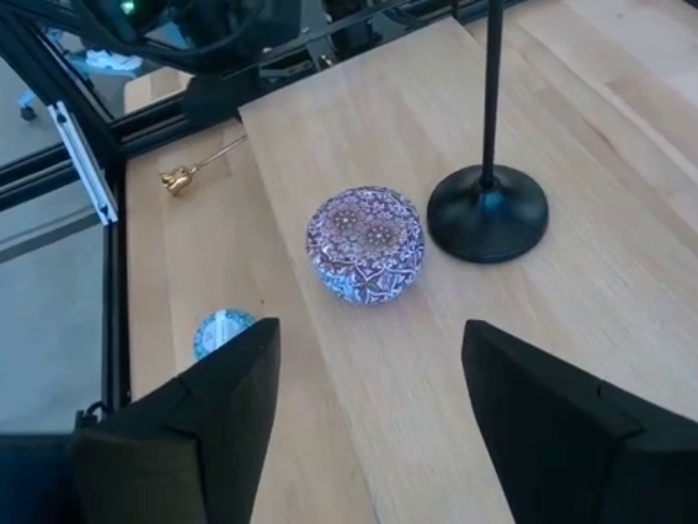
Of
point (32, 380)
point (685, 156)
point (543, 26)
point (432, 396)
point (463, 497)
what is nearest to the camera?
point (463, 497)

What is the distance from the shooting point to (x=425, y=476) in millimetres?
217

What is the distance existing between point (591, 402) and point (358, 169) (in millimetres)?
273

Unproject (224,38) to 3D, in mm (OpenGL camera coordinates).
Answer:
(-118, 212, -442)

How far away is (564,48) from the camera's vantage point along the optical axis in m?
0.56

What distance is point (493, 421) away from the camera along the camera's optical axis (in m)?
0.09

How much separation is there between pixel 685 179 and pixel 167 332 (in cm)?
50.9

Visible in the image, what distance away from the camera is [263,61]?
2.109ft

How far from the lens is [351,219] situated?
0.25 metres

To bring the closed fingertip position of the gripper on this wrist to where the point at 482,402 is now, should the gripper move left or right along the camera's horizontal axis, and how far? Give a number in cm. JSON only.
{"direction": "right", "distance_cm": 2.0}

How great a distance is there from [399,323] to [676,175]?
0.35 m

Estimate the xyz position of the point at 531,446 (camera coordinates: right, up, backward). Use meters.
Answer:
(0.030, -0.030, -0.078)

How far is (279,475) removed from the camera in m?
0.37

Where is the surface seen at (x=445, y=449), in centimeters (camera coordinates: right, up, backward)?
(4.5, -8.7, -22.1)

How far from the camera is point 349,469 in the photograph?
363 millimetres

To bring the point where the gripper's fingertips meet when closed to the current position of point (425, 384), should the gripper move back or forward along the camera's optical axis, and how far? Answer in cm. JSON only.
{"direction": "forward", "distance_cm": 12.9}

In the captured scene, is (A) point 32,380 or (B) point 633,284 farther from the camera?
(A) point 32,380

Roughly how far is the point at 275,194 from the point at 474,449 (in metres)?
0.21

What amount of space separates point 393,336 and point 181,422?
0.20 metres

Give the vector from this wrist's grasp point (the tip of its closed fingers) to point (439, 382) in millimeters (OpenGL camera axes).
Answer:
(38, -42, -128)

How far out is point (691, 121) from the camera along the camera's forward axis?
467mm

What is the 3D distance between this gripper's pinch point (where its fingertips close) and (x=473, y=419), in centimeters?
13.8

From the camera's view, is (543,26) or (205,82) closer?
(205,82)

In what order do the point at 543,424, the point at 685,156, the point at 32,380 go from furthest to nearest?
the point at 32,380 > the point at 685,156 > the point at 543,424

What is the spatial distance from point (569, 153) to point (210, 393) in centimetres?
28.7

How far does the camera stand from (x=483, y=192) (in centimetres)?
26.1
